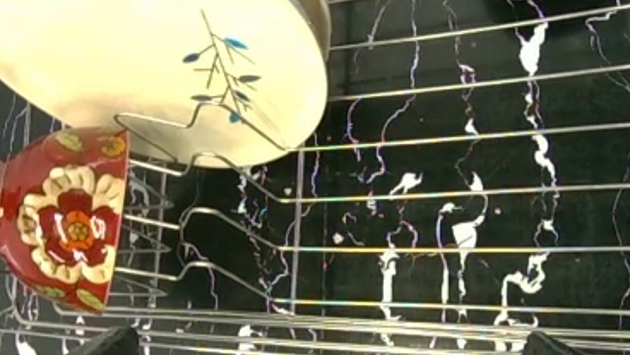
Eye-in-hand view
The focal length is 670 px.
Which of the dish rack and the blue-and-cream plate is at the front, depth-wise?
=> I'd say the blue-and-cream plate.
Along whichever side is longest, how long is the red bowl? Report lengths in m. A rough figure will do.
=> close to 0.09 metres
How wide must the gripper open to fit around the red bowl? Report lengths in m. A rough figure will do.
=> It measures about 0.07 metres.
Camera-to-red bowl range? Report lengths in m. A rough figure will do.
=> Somewhere near 0.36 metres.
